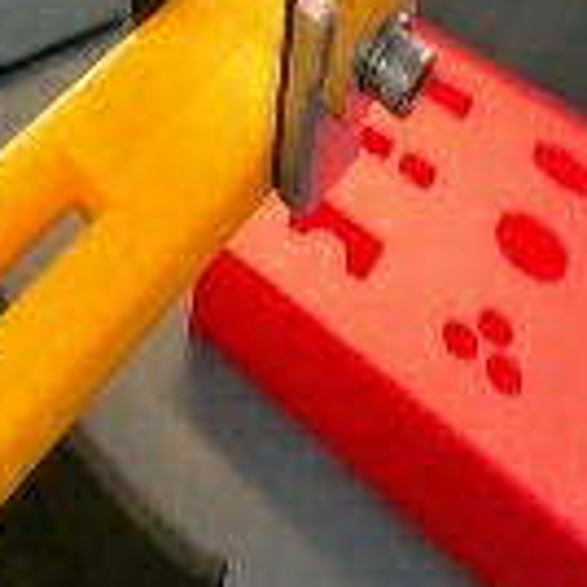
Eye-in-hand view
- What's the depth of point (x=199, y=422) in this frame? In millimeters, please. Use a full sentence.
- From where the picture was taken, point (x=199, y=422) is about 311 millimeters away.
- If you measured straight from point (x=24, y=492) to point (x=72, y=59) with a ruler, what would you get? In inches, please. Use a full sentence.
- The vector from point (x=24, y=492) to point (x=72, y=59) has a length of 10.0 inches.
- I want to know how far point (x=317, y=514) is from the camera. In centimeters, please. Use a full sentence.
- The distance from the camera to point (x=317, y=514) is 30.2 centimeters.
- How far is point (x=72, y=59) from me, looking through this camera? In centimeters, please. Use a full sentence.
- Point (x=72, y=59) sits 43.9 centimeters from the camera.
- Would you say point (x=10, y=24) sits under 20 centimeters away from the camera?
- No
